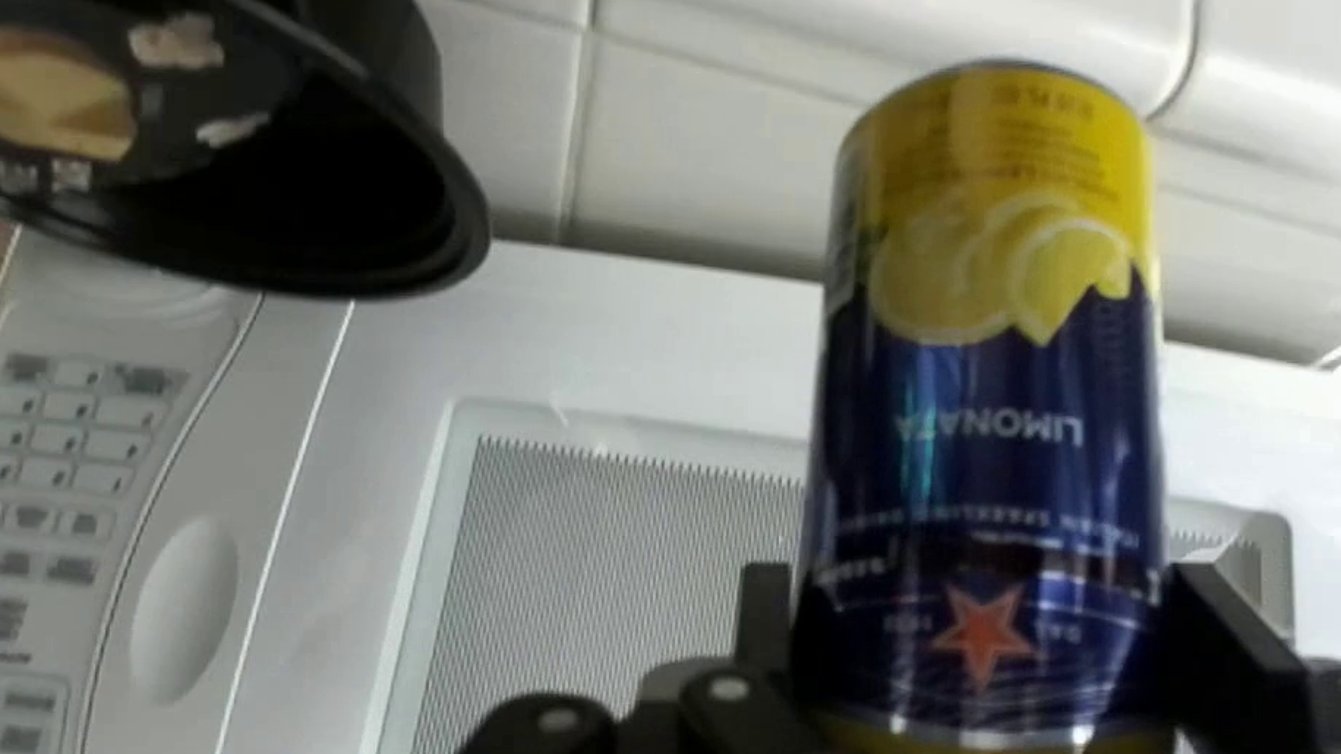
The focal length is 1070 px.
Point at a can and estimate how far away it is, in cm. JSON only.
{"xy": [993, 412], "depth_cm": 14.5}
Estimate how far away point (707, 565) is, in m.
0.41
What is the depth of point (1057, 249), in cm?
15.4
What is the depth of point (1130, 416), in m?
0.15
